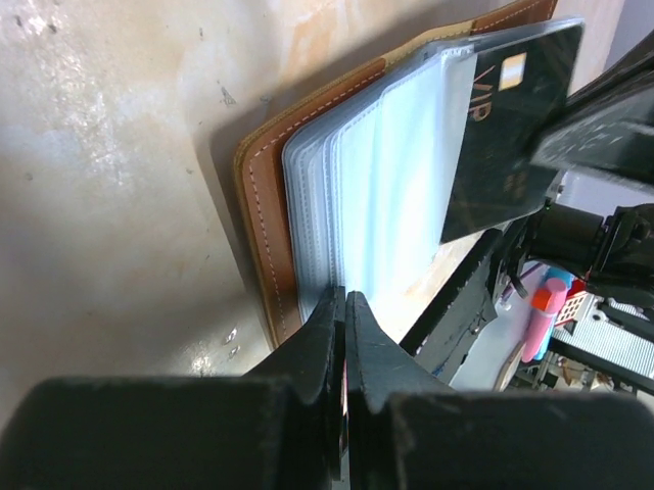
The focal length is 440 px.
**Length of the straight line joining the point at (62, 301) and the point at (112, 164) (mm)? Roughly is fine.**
27 millimeters

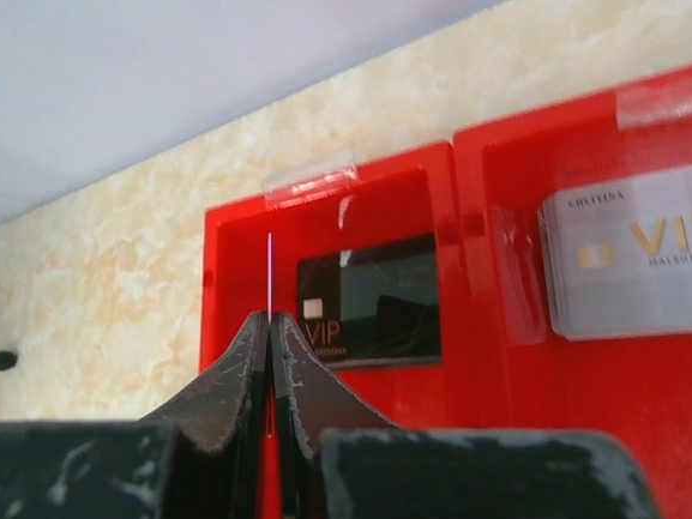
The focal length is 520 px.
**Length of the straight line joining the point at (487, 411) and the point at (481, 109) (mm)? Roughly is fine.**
162 millimeters

